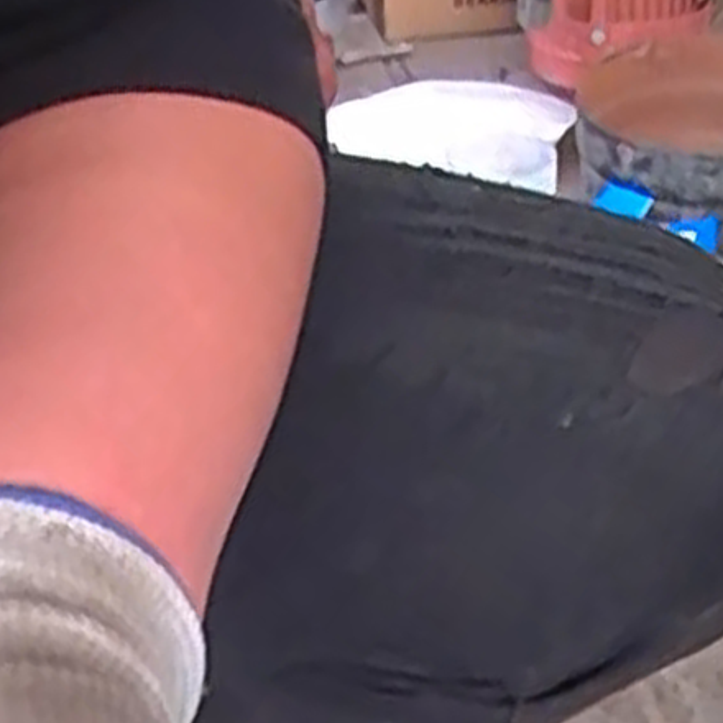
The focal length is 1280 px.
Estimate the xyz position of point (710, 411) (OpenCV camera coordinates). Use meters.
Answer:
(0.100, 0.014, 0.360)

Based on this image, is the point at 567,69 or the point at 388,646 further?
the point at 567,69

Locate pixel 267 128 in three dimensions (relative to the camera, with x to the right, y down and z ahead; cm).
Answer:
(-2.3, -5.6, 31.0)

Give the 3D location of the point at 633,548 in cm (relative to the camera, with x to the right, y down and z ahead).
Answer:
(7.7, 5.3, 35.7)

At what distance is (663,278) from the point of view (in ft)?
1.26

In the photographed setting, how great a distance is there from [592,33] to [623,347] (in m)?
1.07

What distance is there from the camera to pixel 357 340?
1.184ft

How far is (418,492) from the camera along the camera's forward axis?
0.35 metres

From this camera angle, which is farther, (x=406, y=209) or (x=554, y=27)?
(x=554, y=27)

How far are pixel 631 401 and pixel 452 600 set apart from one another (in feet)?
0.25

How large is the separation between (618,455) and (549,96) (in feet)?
3.68

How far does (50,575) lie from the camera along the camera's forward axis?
0.19 m

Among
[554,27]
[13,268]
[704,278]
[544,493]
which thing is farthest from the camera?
[554,27]

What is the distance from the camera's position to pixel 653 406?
0.36 meters

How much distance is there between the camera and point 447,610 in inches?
14.30

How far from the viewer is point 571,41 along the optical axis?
1.38 m

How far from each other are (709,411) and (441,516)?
8.2 centimetres

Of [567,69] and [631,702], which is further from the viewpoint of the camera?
[567,69]

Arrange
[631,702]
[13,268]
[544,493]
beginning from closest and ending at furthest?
[13,268] → [544,493] → [631,702]

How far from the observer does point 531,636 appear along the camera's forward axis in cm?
36.4

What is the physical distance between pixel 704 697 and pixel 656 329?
41.7 centimetres

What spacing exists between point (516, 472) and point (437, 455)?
0.02 m

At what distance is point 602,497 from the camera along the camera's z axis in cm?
35.5
